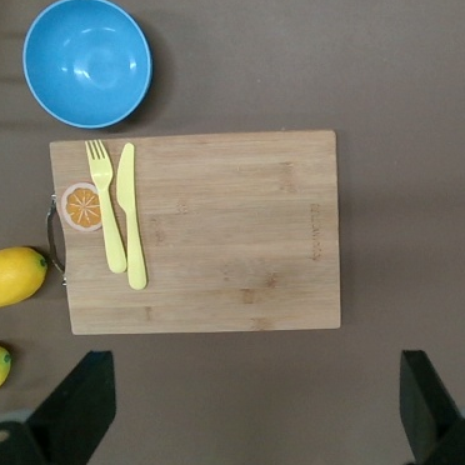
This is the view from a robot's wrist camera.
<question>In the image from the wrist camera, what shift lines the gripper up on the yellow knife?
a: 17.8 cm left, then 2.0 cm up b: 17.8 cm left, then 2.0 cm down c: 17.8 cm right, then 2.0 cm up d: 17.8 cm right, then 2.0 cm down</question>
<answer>a</answer>
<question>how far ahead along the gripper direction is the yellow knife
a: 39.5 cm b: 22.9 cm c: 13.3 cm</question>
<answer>a</answer>
